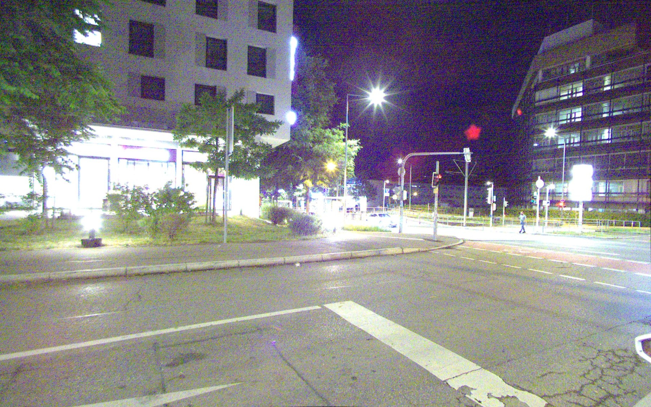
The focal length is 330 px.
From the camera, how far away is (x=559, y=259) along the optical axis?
9.58 m

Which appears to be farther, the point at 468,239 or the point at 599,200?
the point at 599,200

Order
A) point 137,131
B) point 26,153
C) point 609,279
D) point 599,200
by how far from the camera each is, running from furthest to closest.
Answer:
point 599,200 > point 137,131 > point 26,153 > point 609,279

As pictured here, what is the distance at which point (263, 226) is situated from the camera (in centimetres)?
1448

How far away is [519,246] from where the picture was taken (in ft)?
42.3

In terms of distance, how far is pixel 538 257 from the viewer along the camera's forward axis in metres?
9.90

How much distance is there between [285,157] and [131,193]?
2582cm

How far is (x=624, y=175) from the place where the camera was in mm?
47822

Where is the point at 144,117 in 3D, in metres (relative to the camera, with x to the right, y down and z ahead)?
(-10.25, -4.78, 18.70)

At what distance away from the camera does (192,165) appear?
14.1m

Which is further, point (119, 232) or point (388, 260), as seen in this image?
point (119, 232)

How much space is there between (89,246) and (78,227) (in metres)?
4.04

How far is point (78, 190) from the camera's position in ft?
58.1

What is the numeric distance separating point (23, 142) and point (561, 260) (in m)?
14.4

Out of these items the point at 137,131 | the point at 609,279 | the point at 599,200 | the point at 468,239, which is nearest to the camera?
the point at 609,279

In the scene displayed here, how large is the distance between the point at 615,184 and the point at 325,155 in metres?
46.3

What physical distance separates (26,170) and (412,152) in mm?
19597

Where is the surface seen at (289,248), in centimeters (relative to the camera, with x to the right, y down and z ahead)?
(-105, 109, 897)

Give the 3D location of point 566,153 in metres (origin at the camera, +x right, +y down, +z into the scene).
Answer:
(38.80, -8.15, 54.24)

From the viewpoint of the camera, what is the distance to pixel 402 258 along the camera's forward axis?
9.13 metres

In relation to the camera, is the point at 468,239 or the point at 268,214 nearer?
the point at 468,239

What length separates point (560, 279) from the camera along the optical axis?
6.90m

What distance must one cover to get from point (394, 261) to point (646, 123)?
57.8 meters
